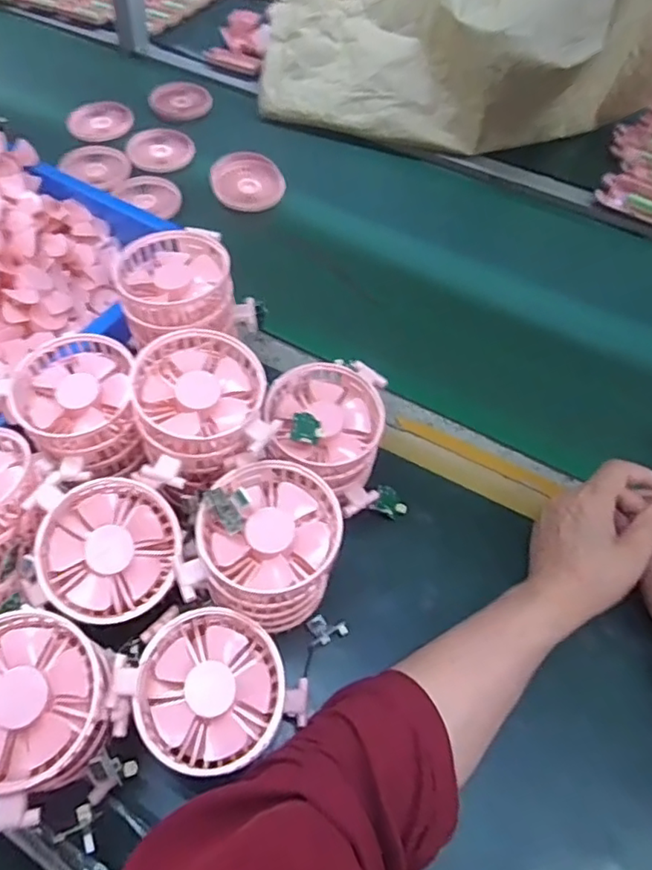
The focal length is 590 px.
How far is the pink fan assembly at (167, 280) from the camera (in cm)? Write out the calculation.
Edge pixels: (115, 287), (234, 287)
Actual size ≈ 9.6 cm
Size in pixels = 234 - 115 = 119 px
Distance = focal length · actual size / size in pixels = 590 · 9.6 / 119 = 47.6 cm
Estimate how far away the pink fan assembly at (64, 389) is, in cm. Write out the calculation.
Edge pixels: (6, 397), (131, 397)
Actual size ≈ 9.5 cm
Size in pixels = 131 - 6 = 125 px
Distance = focal length · actual size / size in pixels = 590 · 9.5 / 125 = 44.8 cm
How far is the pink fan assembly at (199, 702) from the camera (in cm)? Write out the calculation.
Edge pixels: (208, 607), (208, 778)
Actual size ≈ 10.9 cm
Size in pixels = 778 - 607 = 171 px
Distance = focal length · actual size / size in pixels = 590 · 10.9 / 171 = 37.6 cm
